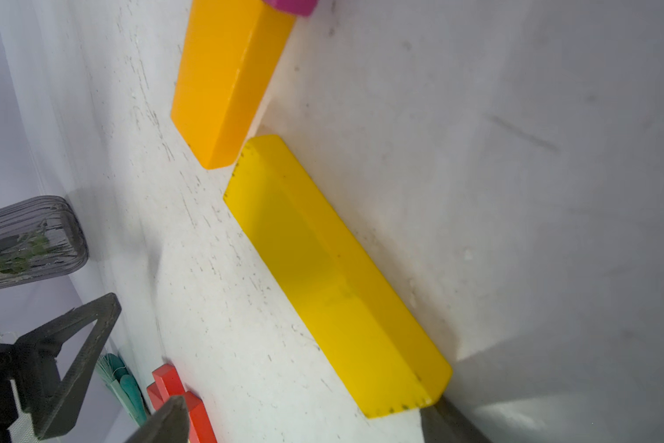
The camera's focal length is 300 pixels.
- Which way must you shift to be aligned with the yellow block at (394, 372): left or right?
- Right
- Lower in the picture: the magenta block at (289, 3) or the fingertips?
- The fingertips
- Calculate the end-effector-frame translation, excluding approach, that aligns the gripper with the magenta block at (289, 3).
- 0.4 centimeters to the left, 10.5 centimeters up
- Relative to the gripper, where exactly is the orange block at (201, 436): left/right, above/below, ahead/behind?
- 9.2 centimeters to the left, 17.5 centimeters down, 10.1 centimeters forward
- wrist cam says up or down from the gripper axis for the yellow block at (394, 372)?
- Up
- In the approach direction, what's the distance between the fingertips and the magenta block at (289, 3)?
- 3.0 centimeters
